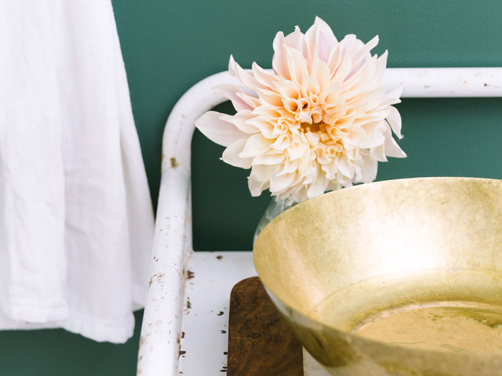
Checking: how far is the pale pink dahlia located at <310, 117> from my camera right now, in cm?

93.7

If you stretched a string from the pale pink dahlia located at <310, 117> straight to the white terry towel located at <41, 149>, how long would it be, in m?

0.254

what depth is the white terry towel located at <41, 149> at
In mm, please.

1049

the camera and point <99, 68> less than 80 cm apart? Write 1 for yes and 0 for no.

0

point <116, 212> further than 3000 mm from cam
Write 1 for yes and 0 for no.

0

